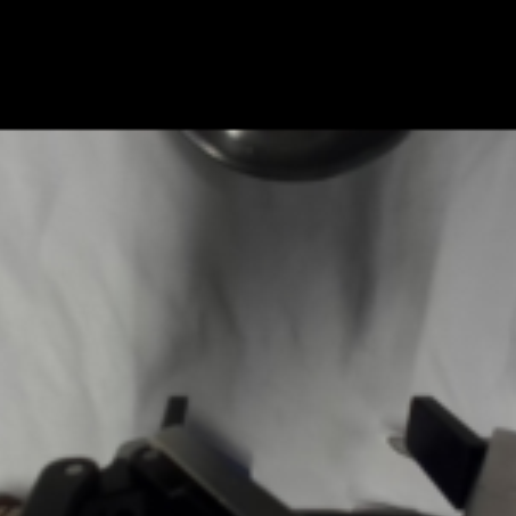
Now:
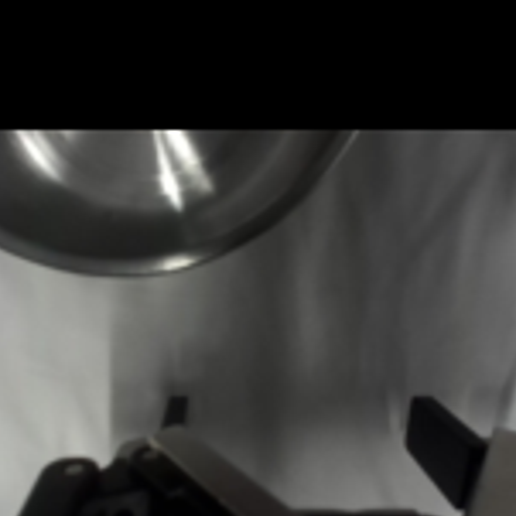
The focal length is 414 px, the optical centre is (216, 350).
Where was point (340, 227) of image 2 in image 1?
[410, 159]
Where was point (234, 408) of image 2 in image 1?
[327, 295]
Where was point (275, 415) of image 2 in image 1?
[356, 300]
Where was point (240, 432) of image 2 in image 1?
[331, 313]
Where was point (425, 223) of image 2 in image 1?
[470, 157]
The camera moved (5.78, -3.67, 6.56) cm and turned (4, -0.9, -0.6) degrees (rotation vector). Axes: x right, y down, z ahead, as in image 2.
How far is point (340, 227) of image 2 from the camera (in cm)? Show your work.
Same point in image 1: (410, 159)
Lens distortion: small
Without the rotation = (410, 159) rotated by (-4, 0.9, 0.6) degrees = (414, 194)
Shift in x = 414 − 340 = 74 px
Pixels from centre = 414 − 216 = 198 px
Depth = (focal length × move right − pixels from centre × move ahead) / shift = (414 × 5.78 − 198 × 6.56) / 74 = (2392.92 − 1298.88) / 74 = 1094.04 / 74 = 14.8 cm
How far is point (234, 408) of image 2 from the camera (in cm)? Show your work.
Same point in image 1: (327, 295)
Lens distortion: small
Without the rotation = (327, 295) rotated by (-4, 0.9, 0.6) degrees = (334, 325)
Shift in x = 334 − 234 = 100 px
Pixels from centre = 334 − 216 = 118 px
Depth = (focal length × move right − pixels from centre × move ahead) / shift = (414 × 5.78 − 118 × 6.56) / 100 = (2392.92 − 774.08) / 100 = 1618.84 / 100 = 16.2 cm
